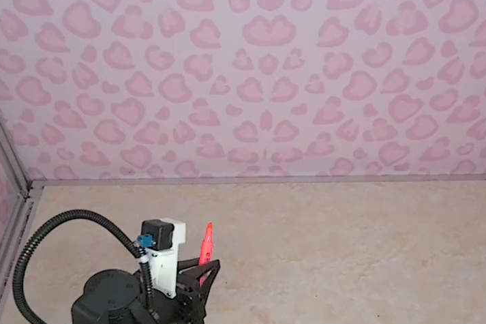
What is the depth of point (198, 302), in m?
0.616
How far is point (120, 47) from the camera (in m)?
1.006
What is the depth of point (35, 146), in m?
1.190
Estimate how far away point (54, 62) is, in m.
1.025
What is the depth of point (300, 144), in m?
1.185
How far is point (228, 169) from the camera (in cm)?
124.6
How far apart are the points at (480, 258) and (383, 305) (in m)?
0.252
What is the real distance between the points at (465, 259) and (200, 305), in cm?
68.4
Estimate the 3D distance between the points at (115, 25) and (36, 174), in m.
0.464
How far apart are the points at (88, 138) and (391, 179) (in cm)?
73.1
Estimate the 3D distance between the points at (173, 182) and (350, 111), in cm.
44.9
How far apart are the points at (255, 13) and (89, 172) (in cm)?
55.9
